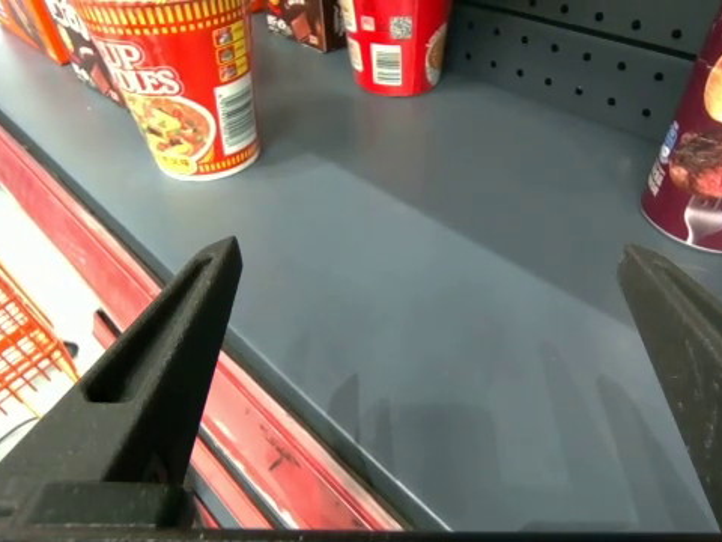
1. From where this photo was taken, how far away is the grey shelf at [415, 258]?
about 22 cm
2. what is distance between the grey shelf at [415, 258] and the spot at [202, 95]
about 14 cm
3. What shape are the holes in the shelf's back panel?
The holes are round.
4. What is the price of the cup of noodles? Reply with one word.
Unknown
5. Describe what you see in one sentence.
Two dark gripper fingers are open over a grey shelf with a red edge, which holds cup noodles, a purplish can and some boxes, with part of an orange wire basket visible at the left.
